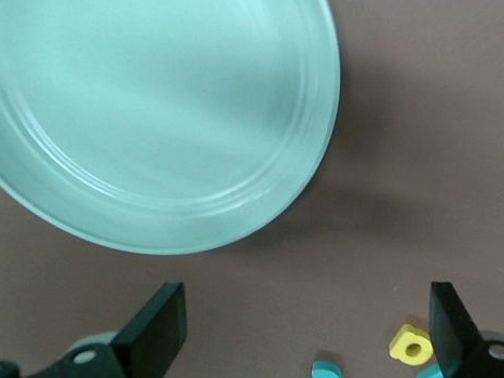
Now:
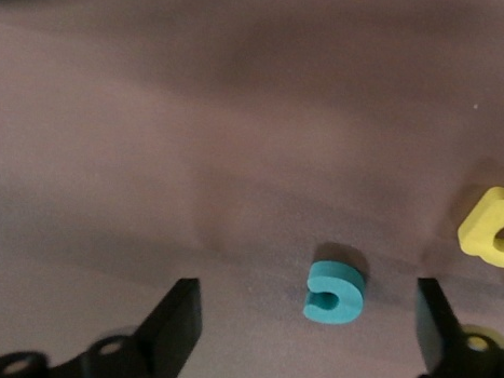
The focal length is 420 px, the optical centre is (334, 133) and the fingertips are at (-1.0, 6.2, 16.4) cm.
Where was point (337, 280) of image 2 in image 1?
[327, 371]
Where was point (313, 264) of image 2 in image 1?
[314, 362]
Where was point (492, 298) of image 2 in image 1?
out of view
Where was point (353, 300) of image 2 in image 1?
out of view
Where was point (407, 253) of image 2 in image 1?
[364, 356]
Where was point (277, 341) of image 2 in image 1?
out of view
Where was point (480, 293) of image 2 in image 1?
out of view
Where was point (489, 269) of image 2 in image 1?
[404, 365]
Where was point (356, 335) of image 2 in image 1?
out of view
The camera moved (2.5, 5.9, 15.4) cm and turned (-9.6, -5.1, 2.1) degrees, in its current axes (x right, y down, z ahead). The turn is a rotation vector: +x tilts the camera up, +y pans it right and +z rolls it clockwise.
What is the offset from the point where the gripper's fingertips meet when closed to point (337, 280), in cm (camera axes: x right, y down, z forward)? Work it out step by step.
Same point in image 1: (327, 371)
Lens distortion: small
With the camera's turn undone = (327, 371) rotated by (9.6, 5.1, -2.1) degrees = (371, 285)
Disparity in x = 371 - 337 = 34 px
Pixels from centre = 371 - 334 = 37 px
Depth = (focal length · move right - pixels from centre · move ahead) / disparity = (420 · 2.5 - 37 · 15.4) / 34 = (1050 - 569.8) / 34 = 480.2 / 34 = 14.1 cm
Right of the camera = (x - centre x) · depth / focal length = (337 - 334) · 14.1 / 420 = 0.1 cm
Down from the camera = (y - centre y) · depth / focal length = (280 - 133) · 14.1 / 420 = 4.9 cm
Offset = (right, down, depth) - fingertips = (0.1, 4.9, 14.1) - (-1.0, 6.2, 16.4) = (1.1, -1.3, -2.3) cm
Between the fingers? maybe
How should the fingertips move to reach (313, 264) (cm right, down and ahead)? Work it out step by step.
Same point in image 1: (314, 362)
Lens distortion: small
With the camera's turn undone = (314, 362) rotated by (9.6, 5.1, -2.1) degrees = (358, 278)
Disparity in x = 358 - 313 = 45 px
Pixels from centre = 358 - 334 = 24 px
Depth = (focal length · move right - pixels from centre · move ahead) / disparity = (420 · 2.5 - 24 · 15.4) / 45 = (1050 - 369.6) / 45 = 680.4 / 45 = 15.1 cm
Right of the camera = (x - centre x) · depth / focal length = (313 - 334) · 15.1 / 420 = -0.8 cm
Down from the camera = (y - centre y) · depth / focal length = (264 - 133) · 15.1 / 420 = 4.7 cm
Offset = (right, down, depth) - fingertips = (-0.8, 4.7, 15.1) - (-1.0, 6.2, 16.4) = (0.2, -1.5, -1.3) cm
Between the fingers? maybe
